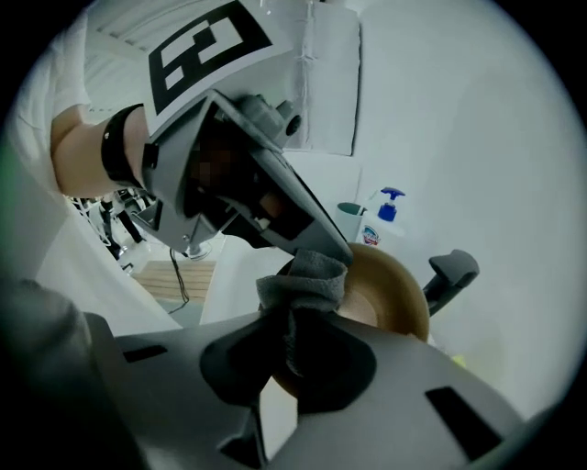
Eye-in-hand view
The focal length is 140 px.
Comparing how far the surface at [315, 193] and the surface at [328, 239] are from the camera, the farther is the surface at [315, 193].
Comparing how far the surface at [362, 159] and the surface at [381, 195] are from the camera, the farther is the surface at [362, 159].
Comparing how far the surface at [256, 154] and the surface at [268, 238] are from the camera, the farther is the surface at [268, 238].
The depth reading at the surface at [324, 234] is 3.9 inches.
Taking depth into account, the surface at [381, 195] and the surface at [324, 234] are 14.3 inches apart.
